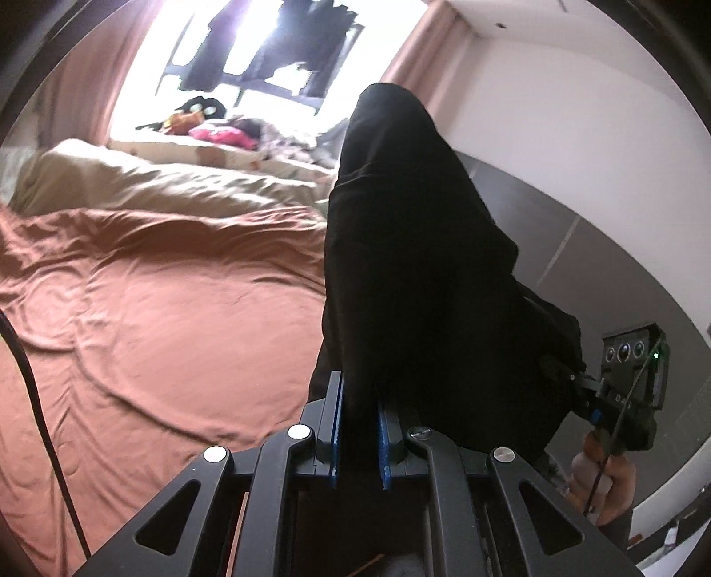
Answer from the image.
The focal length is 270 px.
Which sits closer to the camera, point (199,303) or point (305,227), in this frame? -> It's point (199,303).
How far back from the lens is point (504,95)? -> I'd say 1.134 meters.
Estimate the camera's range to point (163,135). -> It's 1.076 meters away.
